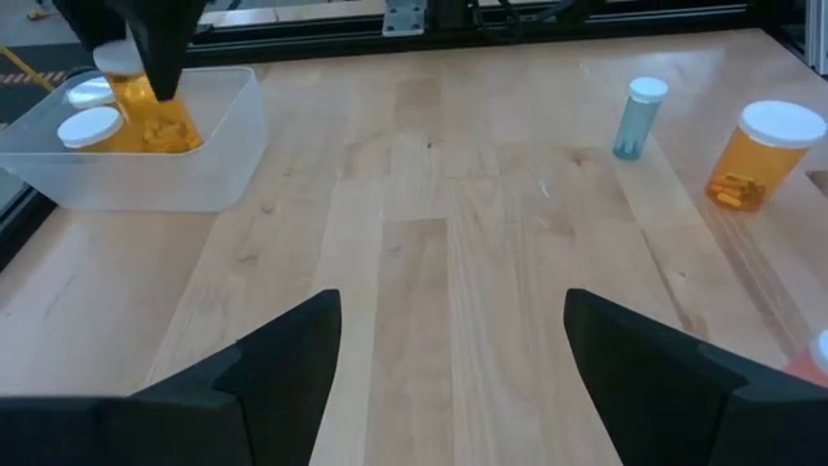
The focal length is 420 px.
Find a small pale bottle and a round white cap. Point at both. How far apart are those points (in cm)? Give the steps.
Small pale bottle: pixel (648, 88), depth ≈ 30.9 cm
Round white cap: pixel (96, 123), depth ≈ 32.6 cm
Difference in the image plane ≈ 42.5 cm
Depth difference = 32.6 − 30.9 = 1.7 cm
Distance = √(difference in the image plane² + depth difference²) = √(42.5² + 1.7²) = 42.5 cm
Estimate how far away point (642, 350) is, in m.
0.075
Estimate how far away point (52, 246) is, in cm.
33.5
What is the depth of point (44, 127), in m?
0.347
